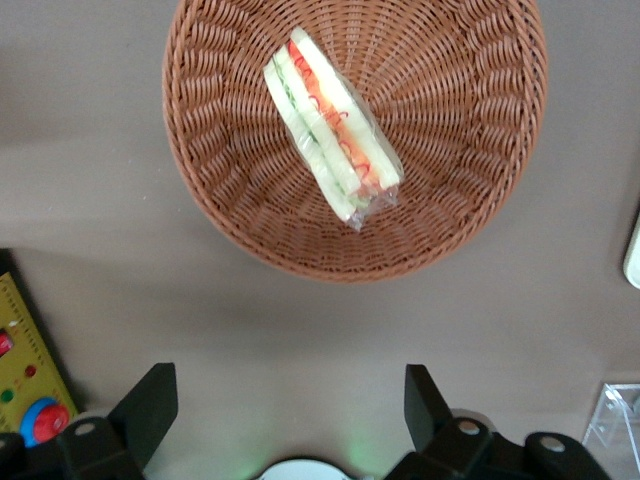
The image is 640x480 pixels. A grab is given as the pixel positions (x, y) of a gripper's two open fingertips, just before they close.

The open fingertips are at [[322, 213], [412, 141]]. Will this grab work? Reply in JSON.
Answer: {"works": true}

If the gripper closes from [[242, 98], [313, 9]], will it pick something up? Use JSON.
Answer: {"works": false, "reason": "slips"}

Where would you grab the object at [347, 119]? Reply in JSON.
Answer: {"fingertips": [[306, 180], [385, 121]]}

